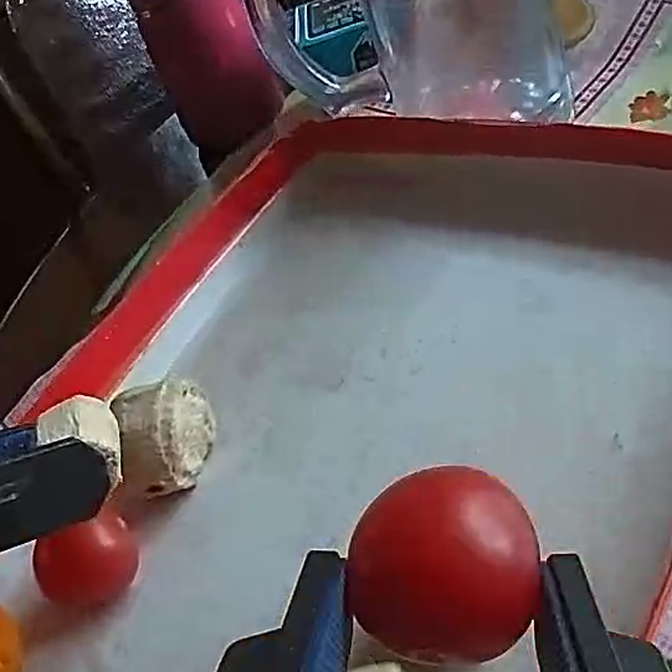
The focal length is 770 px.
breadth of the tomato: 3 centimeters.
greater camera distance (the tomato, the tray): The tray.
